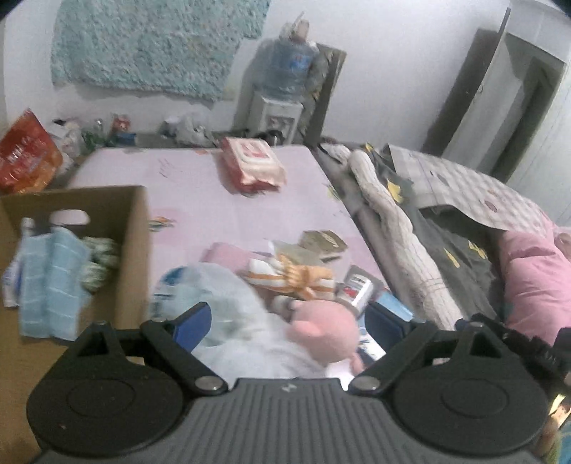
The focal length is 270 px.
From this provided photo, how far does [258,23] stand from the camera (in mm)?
1193

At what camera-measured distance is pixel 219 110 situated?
1.592 metres

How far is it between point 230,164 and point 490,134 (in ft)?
10.600

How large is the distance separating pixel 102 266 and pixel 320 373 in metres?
0.323

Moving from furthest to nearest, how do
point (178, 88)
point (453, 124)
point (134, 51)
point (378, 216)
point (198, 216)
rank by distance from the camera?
point (453, 124), point (178, 88), point (134, 51), point (378, 216), point (198, 216)

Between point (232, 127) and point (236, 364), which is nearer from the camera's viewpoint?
point (236, 364)

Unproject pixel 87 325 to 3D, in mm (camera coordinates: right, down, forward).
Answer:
(-270, 111, 267)

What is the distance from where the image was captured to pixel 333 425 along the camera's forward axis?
0.149ft

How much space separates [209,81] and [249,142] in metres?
1.165

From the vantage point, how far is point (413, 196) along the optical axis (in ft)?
1.994

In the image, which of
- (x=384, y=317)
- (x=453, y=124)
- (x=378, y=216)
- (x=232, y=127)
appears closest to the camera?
(x=384, y=317)

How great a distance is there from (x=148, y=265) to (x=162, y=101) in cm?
151.9

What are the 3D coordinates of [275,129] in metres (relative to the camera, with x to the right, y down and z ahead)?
(-0.085, -0.715, 1.579)

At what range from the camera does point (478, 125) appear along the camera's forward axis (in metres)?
2.127

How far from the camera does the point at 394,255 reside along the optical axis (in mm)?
493

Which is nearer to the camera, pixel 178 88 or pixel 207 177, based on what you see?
pixel 207 177

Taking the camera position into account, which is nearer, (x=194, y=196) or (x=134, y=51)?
(x=194, y=196)

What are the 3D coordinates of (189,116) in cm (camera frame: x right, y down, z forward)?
(-65.1, -82.0, 151.0)

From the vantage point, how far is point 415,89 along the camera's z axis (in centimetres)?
179.8

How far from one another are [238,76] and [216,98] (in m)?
0.205

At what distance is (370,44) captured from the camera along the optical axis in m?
1.429

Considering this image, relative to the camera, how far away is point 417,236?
0.528 metres

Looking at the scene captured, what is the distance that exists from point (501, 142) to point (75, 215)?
3972 millimetres
